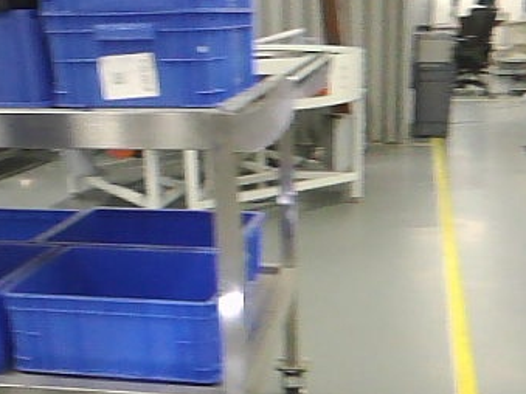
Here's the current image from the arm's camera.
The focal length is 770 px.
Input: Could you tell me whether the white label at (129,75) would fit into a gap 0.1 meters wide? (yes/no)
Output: Yes
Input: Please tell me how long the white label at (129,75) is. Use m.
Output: 0.11
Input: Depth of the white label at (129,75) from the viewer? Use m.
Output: 1.37
